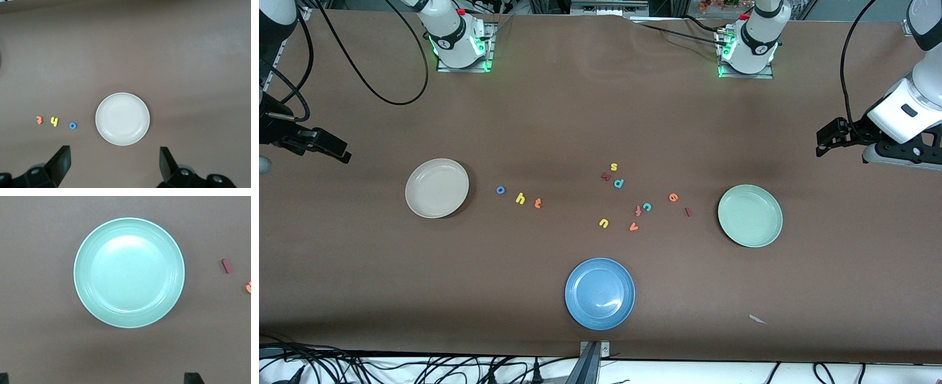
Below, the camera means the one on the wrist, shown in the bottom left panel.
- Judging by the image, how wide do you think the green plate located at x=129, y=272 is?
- 197 mm.
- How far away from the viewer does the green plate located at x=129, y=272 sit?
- 546 mm.
